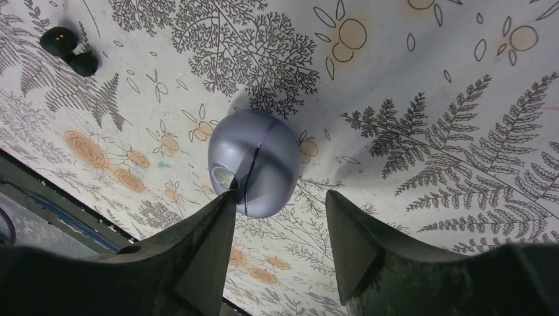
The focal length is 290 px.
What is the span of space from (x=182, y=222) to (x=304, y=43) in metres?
0.081

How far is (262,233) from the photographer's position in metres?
0.218

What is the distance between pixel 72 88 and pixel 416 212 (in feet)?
0.733

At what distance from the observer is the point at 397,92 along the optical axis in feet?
0.368

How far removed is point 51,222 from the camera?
393 mm

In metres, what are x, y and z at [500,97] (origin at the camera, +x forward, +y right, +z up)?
(0.100, 0.077, 0.023)

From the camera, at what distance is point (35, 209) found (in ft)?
1.223

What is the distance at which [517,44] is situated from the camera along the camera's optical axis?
89 millimetres

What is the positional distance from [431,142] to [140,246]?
11.5cm

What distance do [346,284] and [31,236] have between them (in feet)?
2.036

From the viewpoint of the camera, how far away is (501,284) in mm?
34

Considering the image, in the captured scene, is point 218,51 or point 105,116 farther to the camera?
point 105,116

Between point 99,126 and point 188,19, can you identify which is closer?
point 188,19

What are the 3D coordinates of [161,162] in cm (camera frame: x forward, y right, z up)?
(20.4, -8.7, -0.1)

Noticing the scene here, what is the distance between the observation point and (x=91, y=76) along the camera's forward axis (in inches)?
6.65

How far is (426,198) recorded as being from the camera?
5.56 inches

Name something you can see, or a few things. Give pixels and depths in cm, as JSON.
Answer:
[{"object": "black earbuds", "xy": [84, 64], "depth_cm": 15.2}, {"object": "charging case", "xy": [254, 163], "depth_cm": 12.8}]

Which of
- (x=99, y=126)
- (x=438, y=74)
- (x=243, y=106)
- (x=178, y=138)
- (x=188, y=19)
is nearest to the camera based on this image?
(x=438, y=74)
